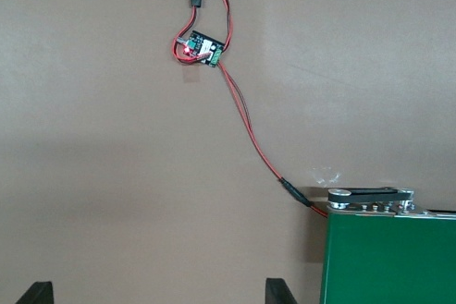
my fingertips and the small circuit board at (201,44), less than 190 millimetres apart?
a. No
b. Yes
Answer:
a.
